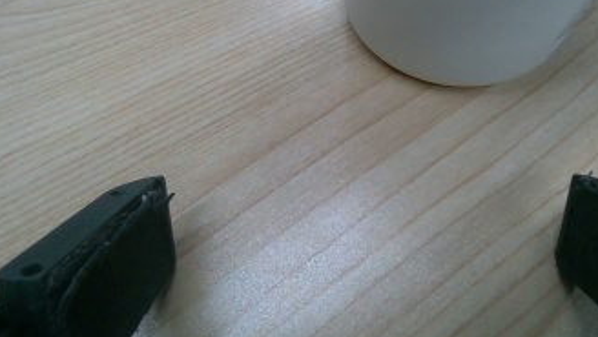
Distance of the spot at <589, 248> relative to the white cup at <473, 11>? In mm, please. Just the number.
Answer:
60
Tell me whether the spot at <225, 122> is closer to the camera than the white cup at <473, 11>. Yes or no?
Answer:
no
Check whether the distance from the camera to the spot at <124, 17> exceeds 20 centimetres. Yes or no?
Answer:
no
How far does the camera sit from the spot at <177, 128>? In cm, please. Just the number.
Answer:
12
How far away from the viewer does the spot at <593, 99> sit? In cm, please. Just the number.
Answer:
12
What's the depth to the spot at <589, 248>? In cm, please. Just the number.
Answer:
8
